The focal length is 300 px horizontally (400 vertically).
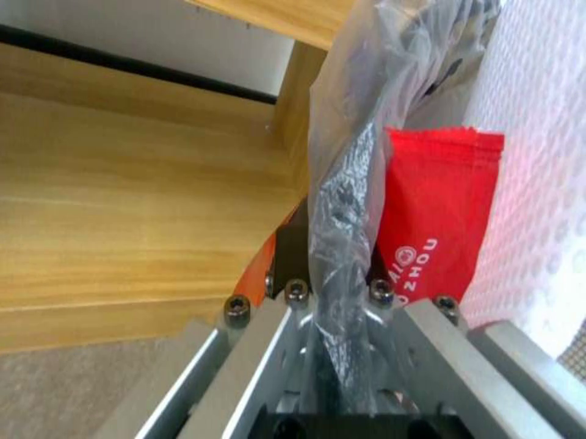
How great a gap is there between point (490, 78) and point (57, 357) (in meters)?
0.525

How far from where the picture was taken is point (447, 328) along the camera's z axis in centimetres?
7.7

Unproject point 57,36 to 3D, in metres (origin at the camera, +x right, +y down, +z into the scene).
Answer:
(-0.493, -0.286, 0.619)

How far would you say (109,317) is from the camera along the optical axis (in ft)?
1.299

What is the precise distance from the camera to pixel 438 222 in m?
0.131

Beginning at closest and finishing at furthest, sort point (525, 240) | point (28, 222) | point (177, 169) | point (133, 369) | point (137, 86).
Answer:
point (525, 240), point (28, 222), point (133, 369), point (177, 169), point (137, 86)

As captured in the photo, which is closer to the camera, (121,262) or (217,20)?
(121,262)

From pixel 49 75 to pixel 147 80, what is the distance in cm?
16.0

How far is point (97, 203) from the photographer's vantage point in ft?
1.431

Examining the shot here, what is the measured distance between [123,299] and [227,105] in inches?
15.77

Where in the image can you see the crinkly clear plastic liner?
(342,201)

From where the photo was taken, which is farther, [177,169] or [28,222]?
[177,169]

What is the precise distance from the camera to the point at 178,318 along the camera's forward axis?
0.451m

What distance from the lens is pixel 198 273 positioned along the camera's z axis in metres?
0.447

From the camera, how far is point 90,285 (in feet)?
1.238

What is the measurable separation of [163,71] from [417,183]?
727 millimetres

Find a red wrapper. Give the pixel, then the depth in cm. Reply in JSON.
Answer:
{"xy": [437, 208], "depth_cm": 13.0}

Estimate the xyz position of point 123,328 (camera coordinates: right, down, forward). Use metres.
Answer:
(-0.242, 0.118, 0.423)

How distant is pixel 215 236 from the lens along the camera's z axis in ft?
1.606
